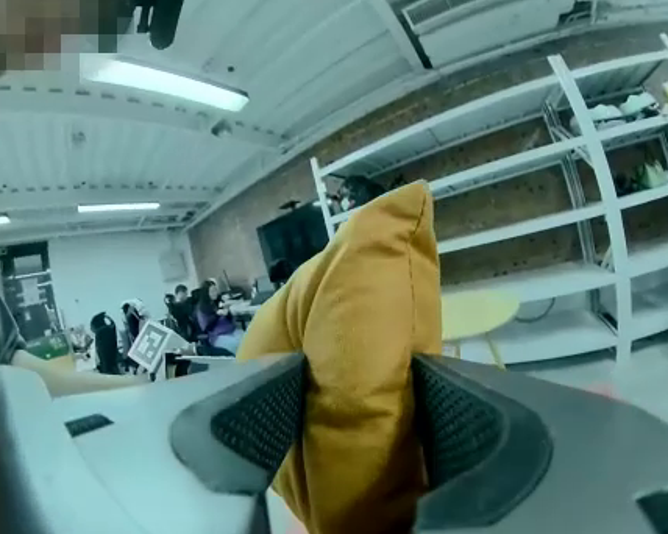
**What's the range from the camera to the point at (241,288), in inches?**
About 161.3 inches

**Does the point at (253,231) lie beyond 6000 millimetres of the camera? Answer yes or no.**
No

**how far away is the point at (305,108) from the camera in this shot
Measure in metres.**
About 2.385 metres

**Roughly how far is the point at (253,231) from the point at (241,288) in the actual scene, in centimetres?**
About 109.6 centimetres

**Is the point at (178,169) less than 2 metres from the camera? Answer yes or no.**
No

